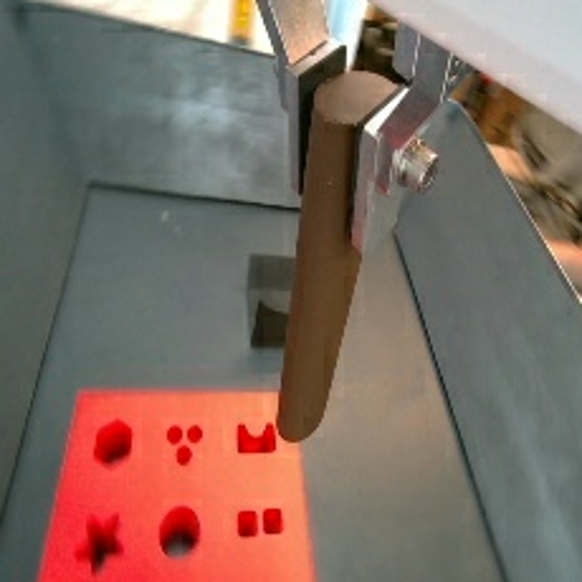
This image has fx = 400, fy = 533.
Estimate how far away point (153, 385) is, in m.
0.486
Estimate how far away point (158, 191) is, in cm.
66.2
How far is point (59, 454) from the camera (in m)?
0.417
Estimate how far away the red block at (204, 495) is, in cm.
37.0
